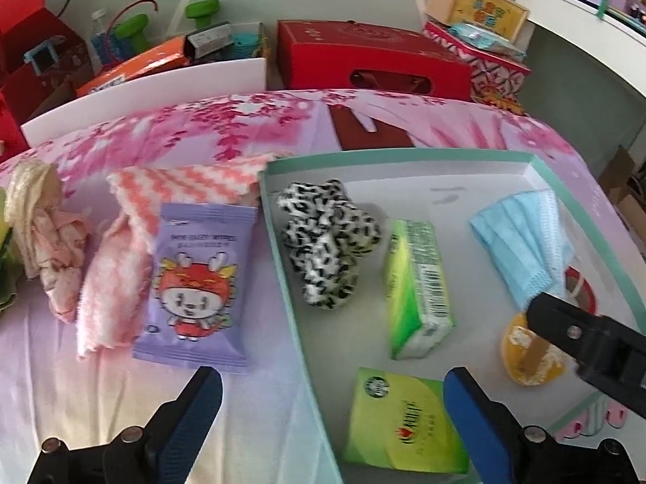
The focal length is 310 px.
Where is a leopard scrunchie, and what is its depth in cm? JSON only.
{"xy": [328, 242], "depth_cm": 14.4}
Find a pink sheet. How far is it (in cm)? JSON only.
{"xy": [93, 419], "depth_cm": 13.3}
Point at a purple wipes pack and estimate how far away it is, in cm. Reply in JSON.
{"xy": [196, 288], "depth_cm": 15.9}
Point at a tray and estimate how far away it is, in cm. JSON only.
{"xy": [592, 227], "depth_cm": 22.7}
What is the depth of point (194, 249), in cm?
17.5
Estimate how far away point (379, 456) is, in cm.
12.5
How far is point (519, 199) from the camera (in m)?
0.206
